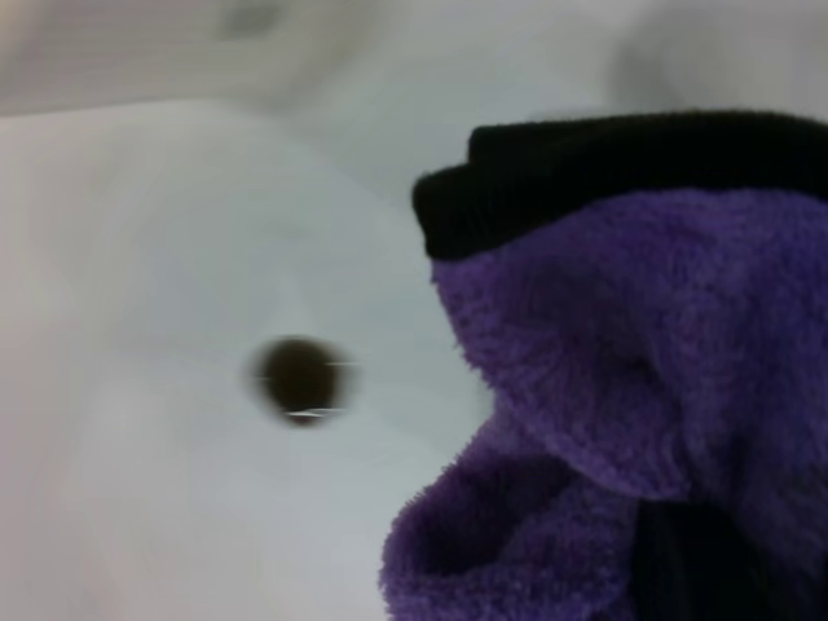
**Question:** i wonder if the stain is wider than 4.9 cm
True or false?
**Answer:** false

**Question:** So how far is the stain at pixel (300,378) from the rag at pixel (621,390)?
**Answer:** 12.6 cm

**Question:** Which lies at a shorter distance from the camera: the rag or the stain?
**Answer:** the rag

